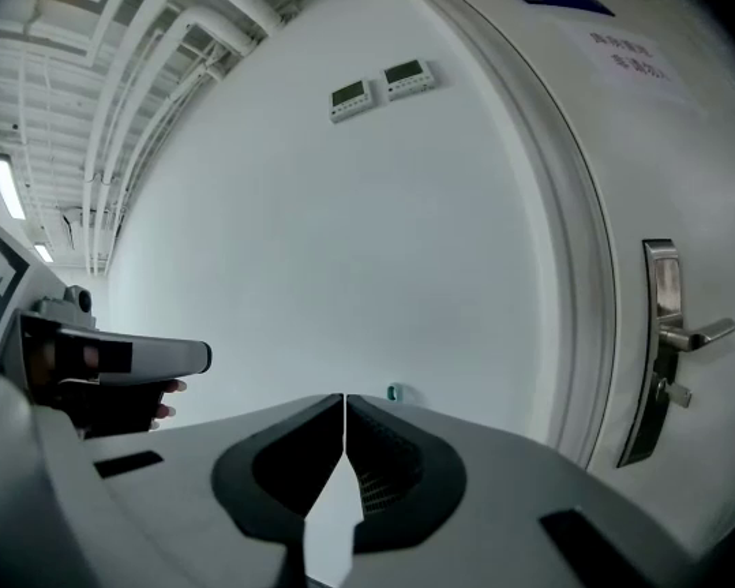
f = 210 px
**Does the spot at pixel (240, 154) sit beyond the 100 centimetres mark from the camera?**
no

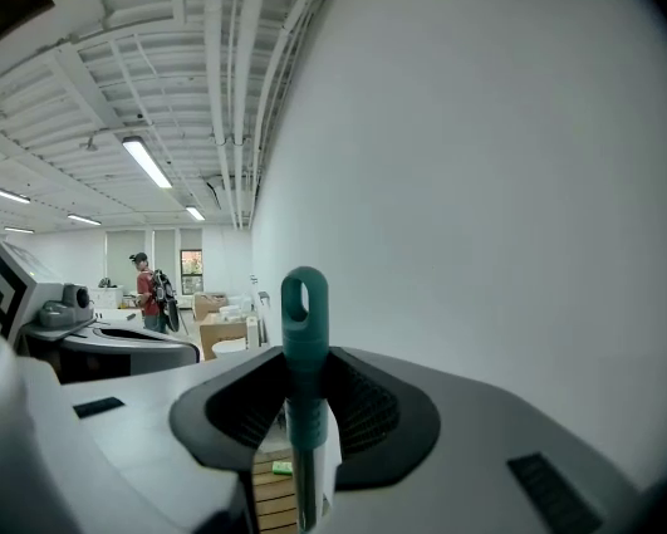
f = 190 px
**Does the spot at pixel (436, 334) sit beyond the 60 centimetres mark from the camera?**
no

